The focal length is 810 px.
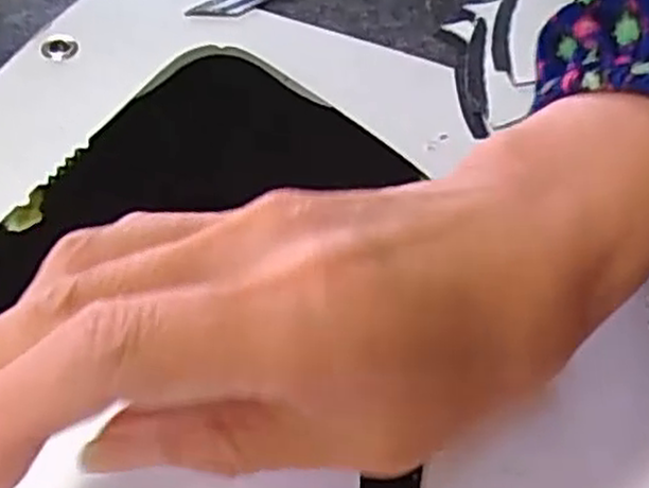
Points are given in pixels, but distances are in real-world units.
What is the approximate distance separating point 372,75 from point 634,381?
164 millimetres

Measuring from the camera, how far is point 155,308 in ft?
0.469

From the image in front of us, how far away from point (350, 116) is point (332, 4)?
0.296 ft

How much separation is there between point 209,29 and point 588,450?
0.238 metres

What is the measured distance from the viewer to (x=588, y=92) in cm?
22.9

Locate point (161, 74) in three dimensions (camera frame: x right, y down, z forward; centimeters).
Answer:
(-6.7, -7.0, 32.4)

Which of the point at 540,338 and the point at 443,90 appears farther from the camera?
the point at 443,90

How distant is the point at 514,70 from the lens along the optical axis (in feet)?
1.163

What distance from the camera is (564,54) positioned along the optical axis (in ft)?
0.855

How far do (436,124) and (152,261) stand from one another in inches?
7.72

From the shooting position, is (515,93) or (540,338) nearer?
(540,338)

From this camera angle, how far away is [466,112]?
340 millimetres

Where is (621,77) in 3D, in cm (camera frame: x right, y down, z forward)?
(7.9, -4.5, 22.4)

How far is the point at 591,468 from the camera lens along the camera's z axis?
242mm

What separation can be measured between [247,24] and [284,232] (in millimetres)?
238

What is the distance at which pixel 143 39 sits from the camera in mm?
360

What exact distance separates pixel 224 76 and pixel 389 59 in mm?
77

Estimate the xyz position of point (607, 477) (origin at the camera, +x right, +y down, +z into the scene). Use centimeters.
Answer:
(7.8, 6.5, 24.1)

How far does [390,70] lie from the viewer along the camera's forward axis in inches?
14.08

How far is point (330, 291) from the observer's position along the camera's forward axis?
5.75 inches
